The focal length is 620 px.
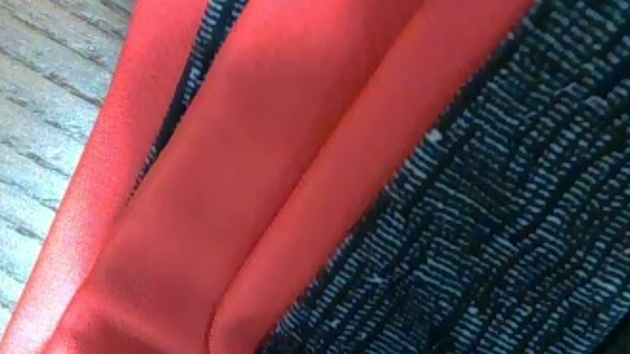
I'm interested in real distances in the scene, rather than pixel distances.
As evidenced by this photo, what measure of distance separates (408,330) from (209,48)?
0.047 meters

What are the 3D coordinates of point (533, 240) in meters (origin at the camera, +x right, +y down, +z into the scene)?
(0.029, 0.009, 0.085)

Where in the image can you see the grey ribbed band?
[525, 236]

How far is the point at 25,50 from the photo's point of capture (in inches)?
3.38

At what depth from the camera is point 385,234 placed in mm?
83

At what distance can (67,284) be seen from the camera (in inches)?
3.54

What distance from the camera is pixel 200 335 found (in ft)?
0.286

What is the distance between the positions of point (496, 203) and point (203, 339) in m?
0.044

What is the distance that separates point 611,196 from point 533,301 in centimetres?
1.8

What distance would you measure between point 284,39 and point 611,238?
5.1cm

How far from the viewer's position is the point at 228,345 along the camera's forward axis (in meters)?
0.085

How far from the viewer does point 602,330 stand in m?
0.092

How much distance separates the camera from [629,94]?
79mm

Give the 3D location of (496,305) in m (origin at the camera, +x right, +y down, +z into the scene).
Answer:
(0.025, 0.018, 0.088)

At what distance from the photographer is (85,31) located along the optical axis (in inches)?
3.36
